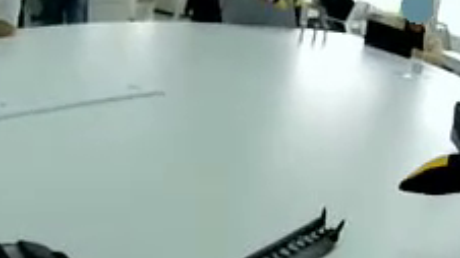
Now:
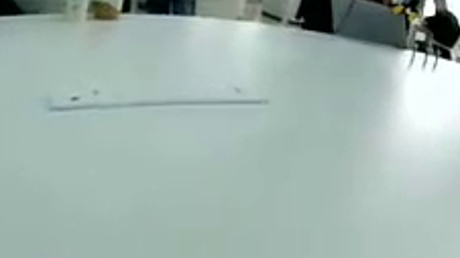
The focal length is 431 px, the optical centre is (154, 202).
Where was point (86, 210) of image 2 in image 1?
[12, 202]
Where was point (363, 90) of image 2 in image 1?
[257, 70]
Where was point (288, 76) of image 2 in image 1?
[178, 67]
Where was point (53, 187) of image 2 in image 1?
out of view
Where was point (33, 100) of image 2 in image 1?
out of view
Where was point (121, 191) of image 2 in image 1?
[39, 184]
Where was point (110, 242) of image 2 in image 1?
[37, 225]
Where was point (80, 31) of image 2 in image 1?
out of view
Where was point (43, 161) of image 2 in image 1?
out of view
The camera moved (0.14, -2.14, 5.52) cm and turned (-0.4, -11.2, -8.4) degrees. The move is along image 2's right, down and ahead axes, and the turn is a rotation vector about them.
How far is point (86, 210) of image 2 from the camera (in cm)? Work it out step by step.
In image 1: (12, 202)
Lens distortion: too large to triangulate
Estimated depth ≈ 32.9 cm
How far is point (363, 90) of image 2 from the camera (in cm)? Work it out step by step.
In image 1: (257, 70)
Lens distortion: too large to triangulate
Estimated depth ≈ 75.2 cm
